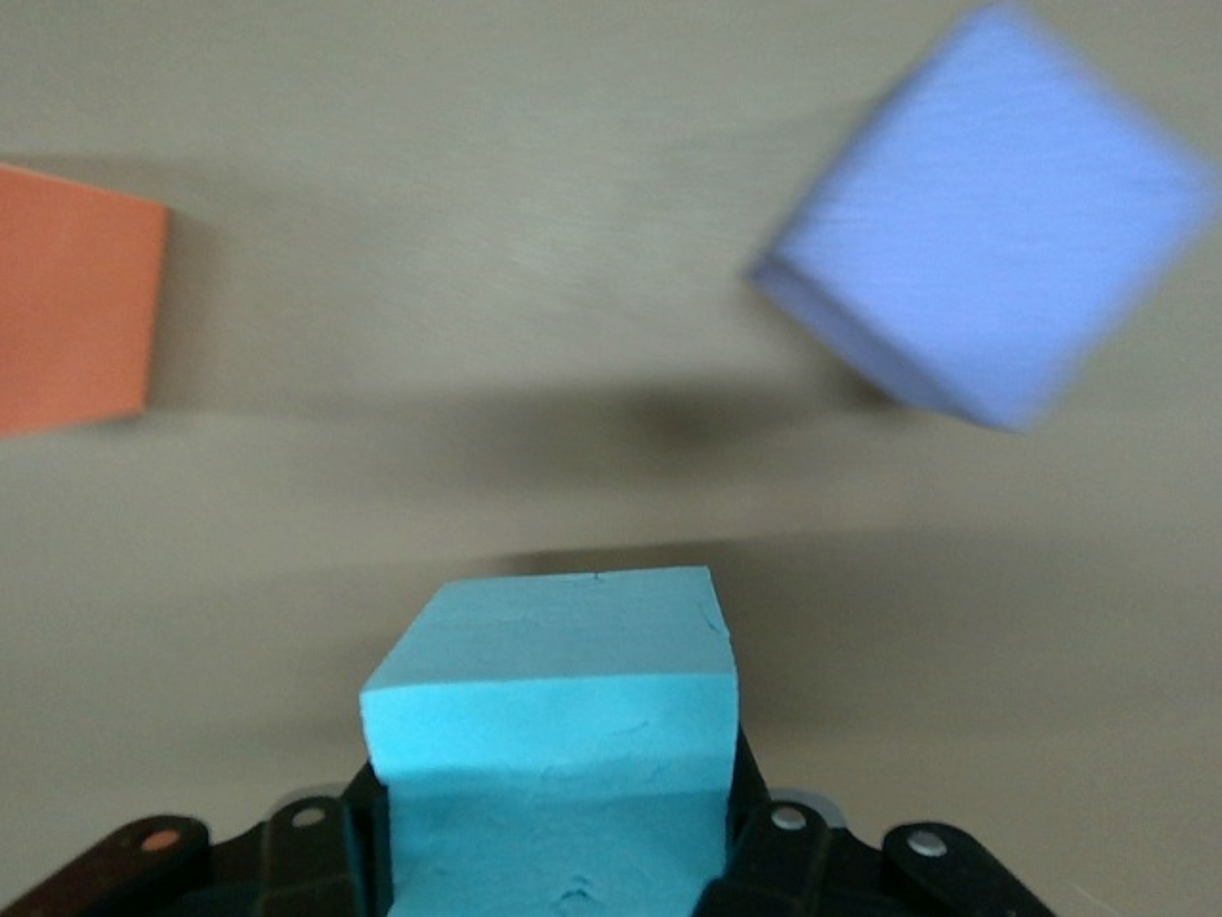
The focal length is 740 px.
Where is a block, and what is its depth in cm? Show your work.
Location: (548, 717)
Opposite edges: (371, 756), (733, 739)
Size in the image = √((733 - 371)² + (756 - 739)²) = 362 px
Actual size ≈ 5.9 cm
Depth = focal length × actual size / size in the image = 740 × 5.9 / 362 = 12.1 cm
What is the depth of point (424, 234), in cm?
20.2
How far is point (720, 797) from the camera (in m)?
0.119
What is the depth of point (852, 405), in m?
0.208
